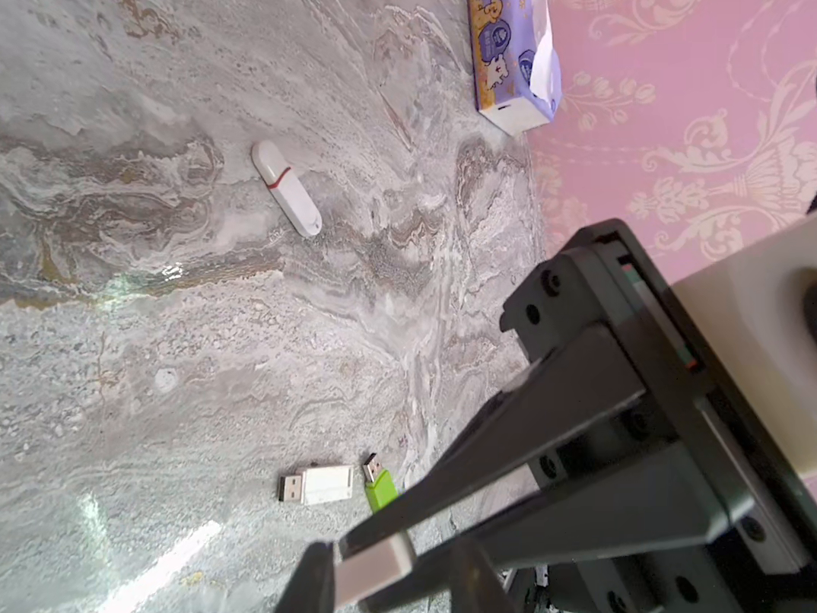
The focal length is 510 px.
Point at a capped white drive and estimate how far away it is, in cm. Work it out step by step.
Pixel: (287, 188)
Edge pixels: (258, 142), (315, 235)
Size in pixels = sqrt((315 - 258)^2 + (235 - 142)^2) = 109 px
True size ≈ 5.8 cm
Depth = focal length * true size / size in pixels = 510 * 5.8 / 109 = 27.1 cm
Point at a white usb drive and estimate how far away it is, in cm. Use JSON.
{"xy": [319, 484], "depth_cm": 28.4}
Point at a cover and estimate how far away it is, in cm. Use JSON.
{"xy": [374, 563], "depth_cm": 11.0}
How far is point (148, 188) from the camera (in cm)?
22.8
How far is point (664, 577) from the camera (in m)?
0.14
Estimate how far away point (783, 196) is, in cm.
61.3
